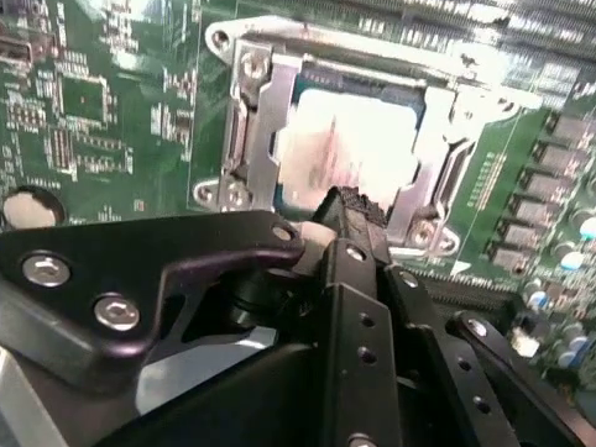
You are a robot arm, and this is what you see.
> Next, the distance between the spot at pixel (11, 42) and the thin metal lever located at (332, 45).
about 9.7 centimetres
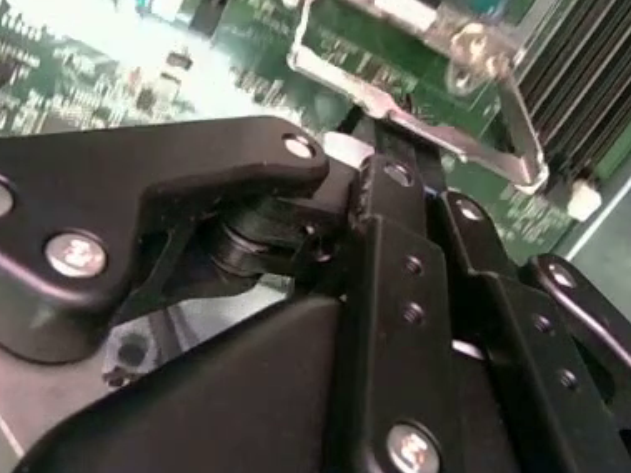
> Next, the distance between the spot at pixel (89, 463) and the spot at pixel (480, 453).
about 4.3 centimetres
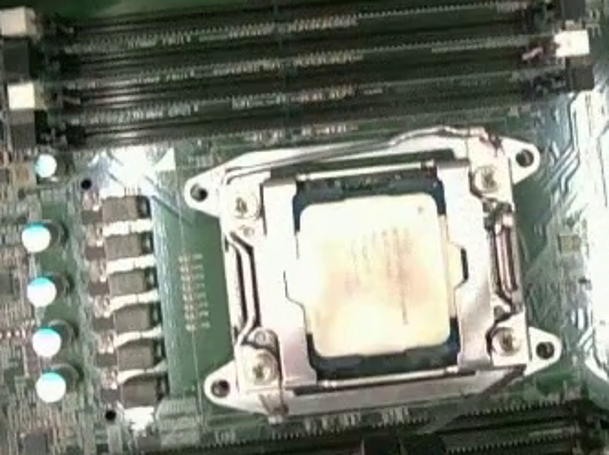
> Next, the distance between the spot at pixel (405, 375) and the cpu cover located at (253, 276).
about 5.1 centimetres
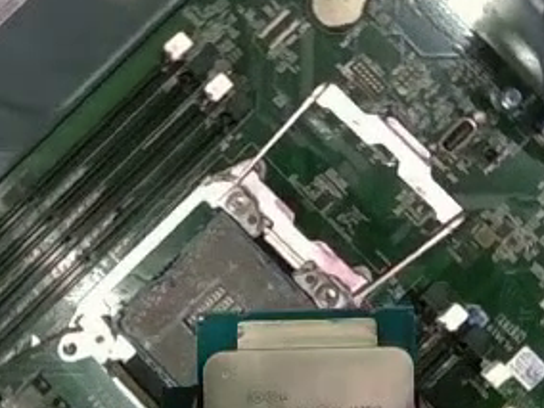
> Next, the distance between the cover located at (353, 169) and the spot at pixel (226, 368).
about 13.9 centimetres
